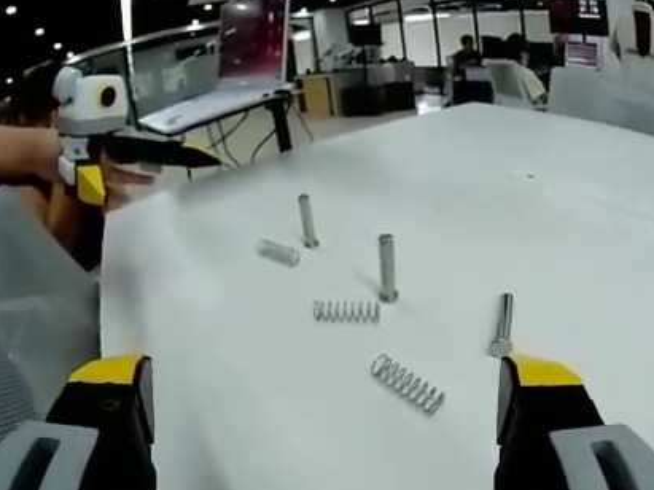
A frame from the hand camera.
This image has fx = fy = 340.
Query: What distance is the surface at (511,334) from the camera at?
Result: 0.216 m.
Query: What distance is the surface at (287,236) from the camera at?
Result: 0.395 m.
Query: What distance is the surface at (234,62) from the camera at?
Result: 0.692 m.
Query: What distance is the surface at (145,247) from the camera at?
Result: 0.416 m.
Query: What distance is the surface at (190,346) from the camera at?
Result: 0.251 m.
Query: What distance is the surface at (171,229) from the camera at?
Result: 0.456 m.
